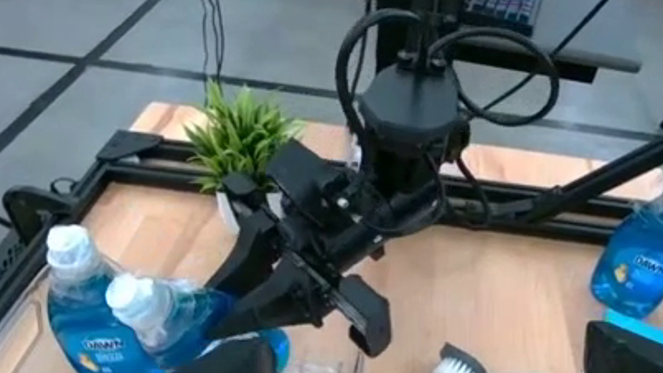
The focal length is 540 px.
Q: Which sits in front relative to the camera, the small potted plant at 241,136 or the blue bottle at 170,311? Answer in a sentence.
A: Of the two, the small potted plant at 241,136 and the blue bottle at 170,311, the one nearest the camera is the blue bottle.
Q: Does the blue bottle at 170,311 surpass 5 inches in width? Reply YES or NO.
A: NO
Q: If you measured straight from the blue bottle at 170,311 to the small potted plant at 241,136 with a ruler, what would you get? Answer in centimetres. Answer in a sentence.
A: The real-world distance between the blue bottle at 170,311 and the small potted plant at 241,136 is approximately 24.4 centimetres.
